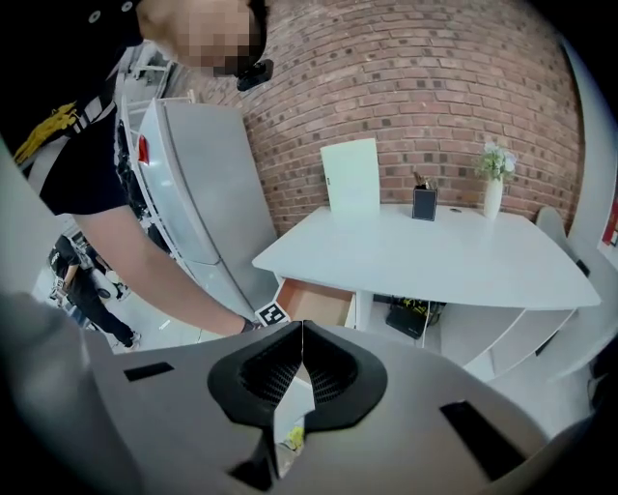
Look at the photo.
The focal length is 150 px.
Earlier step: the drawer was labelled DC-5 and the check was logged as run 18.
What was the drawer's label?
The drawer was labelled DC-5.
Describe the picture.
A fisheye view past black gripper jaws shows a person reaching down by an open drawer of a white desk, with a flower vase and a pen holder on top and a tall grey cabinet-like appliance to the left.
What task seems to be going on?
Someone seems to be opening or closing a desk drawer with a hand-held gripper nearby.
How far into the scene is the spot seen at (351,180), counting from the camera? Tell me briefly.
24.6 inches, roughly.
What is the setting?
It is an indoor room with a white desk against a brick wall.
